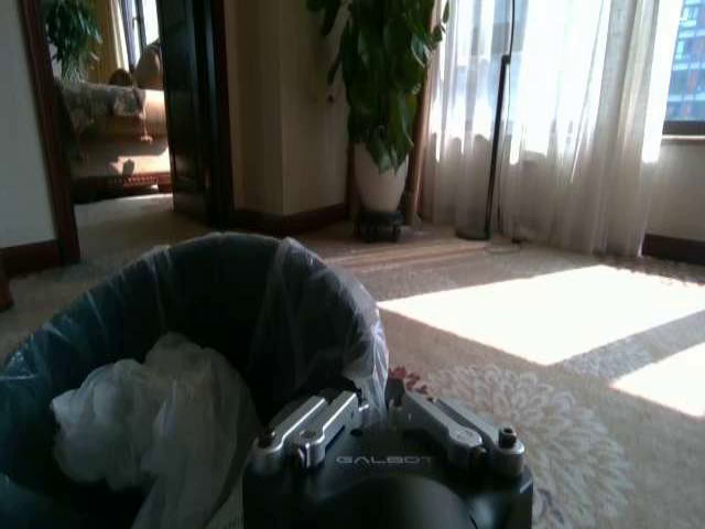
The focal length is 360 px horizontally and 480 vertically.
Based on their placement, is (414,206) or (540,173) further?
(414,206)

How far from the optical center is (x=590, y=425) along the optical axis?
2.586 feet

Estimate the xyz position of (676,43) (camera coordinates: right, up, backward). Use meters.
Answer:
(1.687, 0.902, -1.863)

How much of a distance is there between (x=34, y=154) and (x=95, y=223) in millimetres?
917

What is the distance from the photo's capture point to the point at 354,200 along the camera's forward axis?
2.57 meters

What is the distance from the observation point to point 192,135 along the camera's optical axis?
2353 mm

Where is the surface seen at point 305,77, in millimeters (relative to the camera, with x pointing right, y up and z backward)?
(-288, 860, -2102)

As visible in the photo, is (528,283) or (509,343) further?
(528,283)

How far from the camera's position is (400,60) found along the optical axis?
1.77 m

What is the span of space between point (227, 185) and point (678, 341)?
221.9 cm

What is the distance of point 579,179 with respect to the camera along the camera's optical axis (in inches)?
78.28

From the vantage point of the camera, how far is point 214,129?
2.18 meters

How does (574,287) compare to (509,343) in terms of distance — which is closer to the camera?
(509,343)

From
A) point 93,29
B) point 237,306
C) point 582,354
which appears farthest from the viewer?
point 93,29

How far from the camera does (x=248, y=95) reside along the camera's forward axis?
7.047ft

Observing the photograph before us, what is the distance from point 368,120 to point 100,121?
95.62 inches

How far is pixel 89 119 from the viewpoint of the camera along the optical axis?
2855mm

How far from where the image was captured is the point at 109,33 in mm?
4683

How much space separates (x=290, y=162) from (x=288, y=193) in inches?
5.35

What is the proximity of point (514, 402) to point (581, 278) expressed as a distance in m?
1.04

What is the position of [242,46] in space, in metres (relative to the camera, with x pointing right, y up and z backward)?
(-0.659, 1.001, -2.107)

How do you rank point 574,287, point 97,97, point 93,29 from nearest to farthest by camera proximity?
point 574,287 → point 97,97 → point 93,29

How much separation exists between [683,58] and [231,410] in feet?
8.49
